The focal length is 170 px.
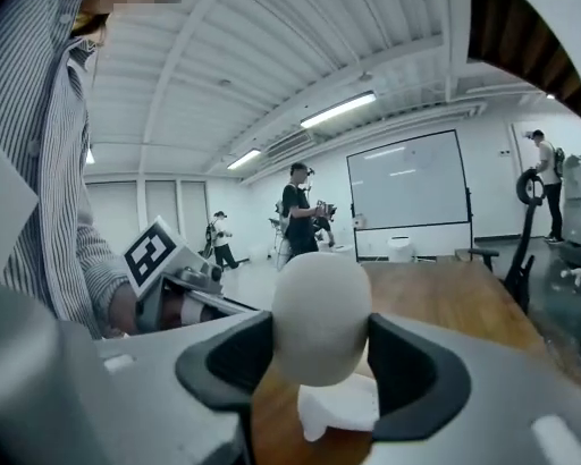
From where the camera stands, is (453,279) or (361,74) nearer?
(453,279)

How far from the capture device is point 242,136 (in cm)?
315.0

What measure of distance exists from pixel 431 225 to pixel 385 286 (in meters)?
1.269

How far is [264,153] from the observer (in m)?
4.112

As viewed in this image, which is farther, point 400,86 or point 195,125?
point 195,125

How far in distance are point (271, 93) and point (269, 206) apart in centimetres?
328.0

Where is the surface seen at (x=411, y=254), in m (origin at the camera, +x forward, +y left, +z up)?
(2.366, -1.962, -0.378)

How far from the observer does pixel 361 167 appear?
172.6cm

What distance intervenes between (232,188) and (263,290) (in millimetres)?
3699

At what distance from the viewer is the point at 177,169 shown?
425.4 cm

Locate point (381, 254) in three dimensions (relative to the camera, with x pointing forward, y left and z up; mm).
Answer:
(3071, -1797, -452)

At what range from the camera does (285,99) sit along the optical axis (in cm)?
227.6

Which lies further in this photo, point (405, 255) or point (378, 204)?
point (405, 255)

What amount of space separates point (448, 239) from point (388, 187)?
192.6 centimetres

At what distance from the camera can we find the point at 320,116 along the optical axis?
2.205 metres

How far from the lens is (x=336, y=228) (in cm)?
375.8

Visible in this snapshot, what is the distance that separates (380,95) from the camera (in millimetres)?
1925

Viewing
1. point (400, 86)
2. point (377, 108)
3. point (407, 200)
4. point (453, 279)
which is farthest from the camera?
point (377, 108)

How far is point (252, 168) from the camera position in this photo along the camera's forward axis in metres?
4.979

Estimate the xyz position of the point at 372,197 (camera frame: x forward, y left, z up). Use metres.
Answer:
(1.691, -0.884, 0.379)

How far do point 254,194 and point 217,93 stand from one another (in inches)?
141.88

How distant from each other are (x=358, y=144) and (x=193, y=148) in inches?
140.62

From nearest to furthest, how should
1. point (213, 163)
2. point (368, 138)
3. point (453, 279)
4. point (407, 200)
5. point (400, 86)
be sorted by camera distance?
1. point (453, 279)
2. point (407, 200)
3. point (400, 86)
4. point (368, 138)
5. point (213, 163)
